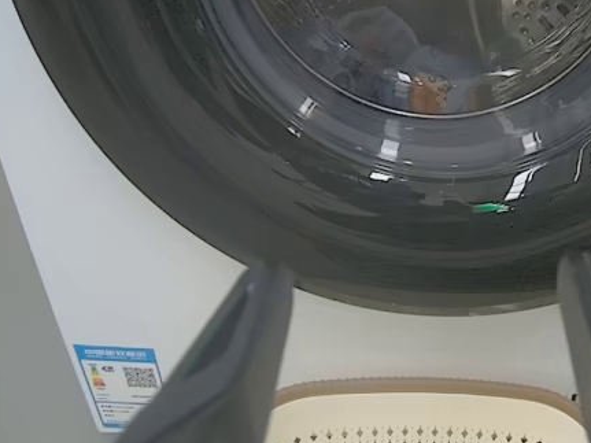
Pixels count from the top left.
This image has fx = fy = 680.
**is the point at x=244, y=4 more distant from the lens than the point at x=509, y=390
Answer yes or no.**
no

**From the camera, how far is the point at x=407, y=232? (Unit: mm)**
434mm

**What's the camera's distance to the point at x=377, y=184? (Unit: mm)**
435mm

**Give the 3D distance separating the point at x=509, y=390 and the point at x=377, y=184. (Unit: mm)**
200mm

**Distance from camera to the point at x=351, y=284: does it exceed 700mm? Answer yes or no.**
no

